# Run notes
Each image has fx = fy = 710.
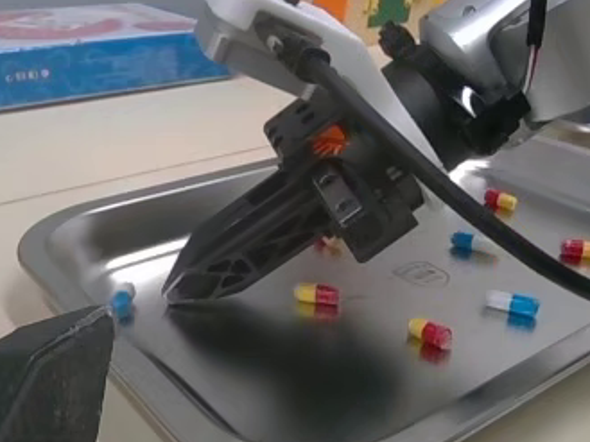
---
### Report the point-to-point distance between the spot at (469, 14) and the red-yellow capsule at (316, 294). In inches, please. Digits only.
4.7

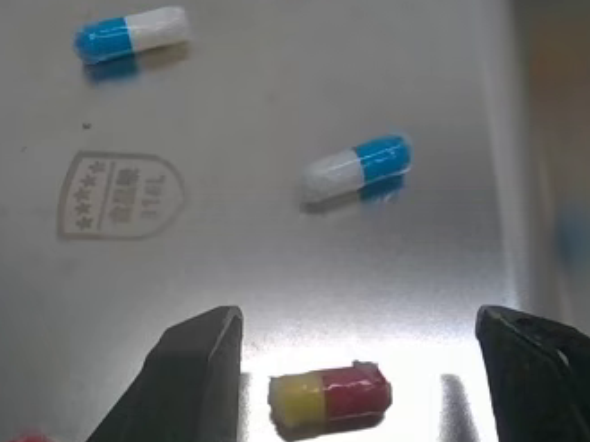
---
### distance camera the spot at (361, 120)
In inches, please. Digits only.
5.8

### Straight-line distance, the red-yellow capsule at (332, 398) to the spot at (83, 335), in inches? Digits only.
1.8

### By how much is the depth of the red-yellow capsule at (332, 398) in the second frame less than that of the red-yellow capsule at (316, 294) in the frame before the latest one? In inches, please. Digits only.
7.0

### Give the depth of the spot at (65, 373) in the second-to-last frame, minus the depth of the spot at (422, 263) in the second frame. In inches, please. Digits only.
-1.8

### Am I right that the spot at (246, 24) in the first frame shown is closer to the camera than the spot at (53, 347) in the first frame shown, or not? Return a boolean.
False

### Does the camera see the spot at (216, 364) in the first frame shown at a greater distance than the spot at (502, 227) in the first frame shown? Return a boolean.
True

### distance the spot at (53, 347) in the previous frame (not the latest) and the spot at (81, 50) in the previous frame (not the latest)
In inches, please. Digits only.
20.8

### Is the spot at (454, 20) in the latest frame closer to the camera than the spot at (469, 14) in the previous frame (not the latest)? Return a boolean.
True

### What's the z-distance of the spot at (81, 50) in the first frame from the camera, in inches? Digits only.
22.4

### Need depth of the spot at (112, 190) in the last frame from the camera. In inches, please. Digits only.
5.5

